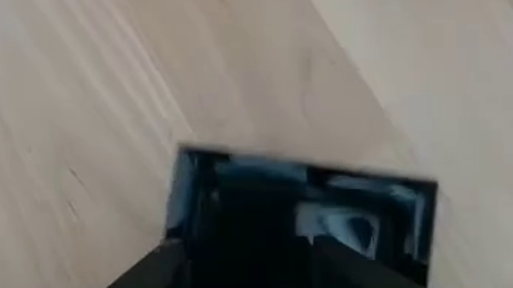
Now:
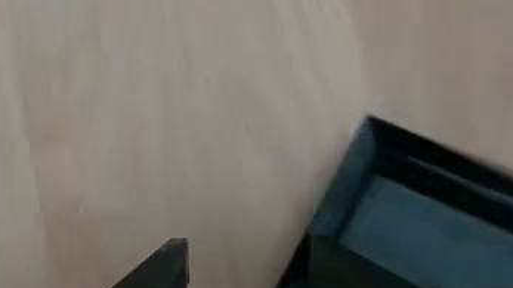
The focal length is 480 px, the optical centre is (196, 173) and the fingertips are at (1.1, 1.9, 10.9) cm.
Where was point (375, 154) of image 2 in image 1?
[195, 172]
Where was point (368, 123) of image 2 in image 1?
[182, 149]
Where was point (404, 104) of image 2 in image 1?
[224, 117]
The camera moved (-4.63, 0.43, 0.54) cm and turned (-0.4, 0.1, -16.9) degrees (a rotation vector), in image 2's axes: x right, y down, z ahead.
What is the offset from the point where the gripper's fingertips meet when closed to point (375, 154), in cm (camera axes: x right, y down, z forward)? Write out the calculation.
Match in image 1: (195, 172)
Lens distortion: small
Without the rotation = (195, 172) rotated by (0.4, -0.1, 16.9) degrees = (195, 168)
Parallax in x = 195 - 375 = -180 px
Pixels from centre = 195 - 196 = -1 px
Depth = (focal length · move right - pixels from centre · move ahead) / parallax = (480 · (-4.63) - (-1) · 0.54) / (-180) = (-2222.4 - (-0.54)) / (-180) = -2221.86 / (-180) = 12.3 cm
Right of the camera = (x - centre x) · depth / focal length = (375 - 196) · 12.3 / 480 = 4.6 cm
Down from the camera = (y - centre y) · depth / focal length = (154 - 173) · 12.3 / 480 = -0.5 cm
Offset = (right, down, depth) - fingertips = (4.6, -0.5, 12.3) - (1.1, 1.9, 10.9) = (3.5, -2.4, 1.4) cm
Between the fingers? no
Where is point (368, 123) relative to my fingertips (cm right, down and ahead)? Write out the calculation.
Match in image 1: (182, 149)
Lens distortion: small
Without the rotation = (182, 149) rotated by (0.4, -0.1, 16.9) degrees = (189, 143)
Parallax in x = 189 - 368 = -179 px
Pixels from centre = 189 - 196 = -7 px
Depth = (focal length · move right - pixels from centre · move ahead) / parallax = (480 · (-4.63) - (-7) · 0.54) / (-179) = (-2222.4 - (-3.78)) / (-179) = -2218.62 / (-179) = 12.4 cm
Right of the camera = (x - centre x) · depth / focal length = (368 - 196) · 12.4 / 480 = 4.4 cm
Down from the camera = (y - centre y) · depth / focal length = (123 - 173) · 12.4 / 480 = -1.3 cm
Offset = (right, down, depth) - fingertips = (4.4, -1.3, 12.4) - (1.1, 1.9, 10.9) = (3.3, -3.2, 1.5) cm
Between the fingers? no
